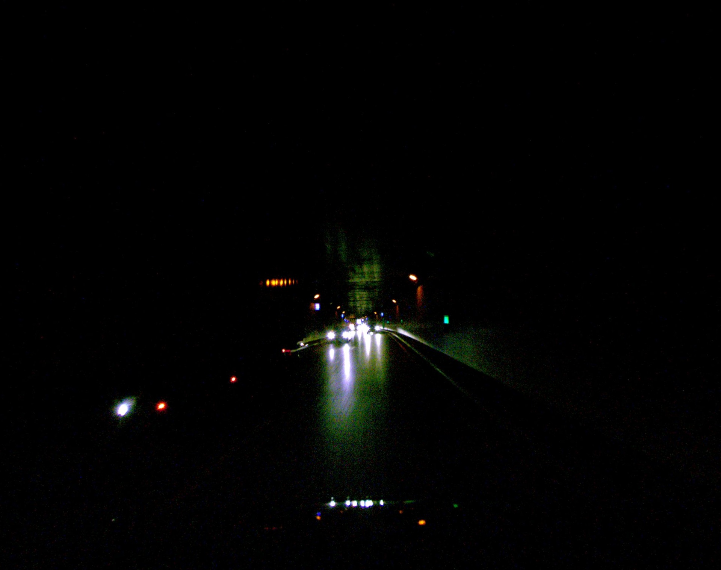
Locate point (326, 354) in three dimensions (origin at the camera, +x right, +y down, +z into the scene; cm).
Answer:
(-189, 385, 1885)

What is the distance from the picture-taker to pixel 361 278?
2297 centimetres

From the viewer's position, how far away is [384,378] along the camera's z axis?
32.4 ft

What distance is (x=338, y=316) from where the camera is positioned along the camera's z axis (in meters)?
56.5

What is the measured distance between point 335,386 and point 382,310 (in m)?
68.2

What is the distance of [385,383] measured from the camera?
29.9 feet

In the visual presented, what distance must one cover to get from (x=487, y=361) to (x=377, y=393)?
2.77m

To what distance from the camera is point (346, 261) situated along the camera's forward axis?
1655 cm

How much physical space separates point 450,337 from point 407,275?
10.0 m

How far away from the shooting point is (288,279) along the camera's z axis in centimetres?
905

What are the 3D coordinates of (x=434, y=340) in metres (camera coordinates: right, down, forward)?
(3.65, 2.69, 16.44)

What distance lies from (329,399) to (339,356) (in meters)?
10.0

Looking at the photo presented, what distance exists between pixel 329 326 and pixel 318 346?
55.7 ft

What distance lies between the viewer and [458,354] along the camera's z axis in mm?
11120

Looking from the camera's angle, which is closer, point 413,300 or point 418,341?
point 418,341

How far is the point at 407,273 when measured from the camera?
69.5ft

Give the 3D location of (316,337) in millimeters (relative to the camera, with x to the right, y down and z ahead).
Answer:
(-4257, 5118, 33289)

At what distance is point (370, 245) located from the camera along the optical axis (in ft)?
43.3

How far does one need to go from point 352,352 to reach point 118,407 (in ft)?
52.5
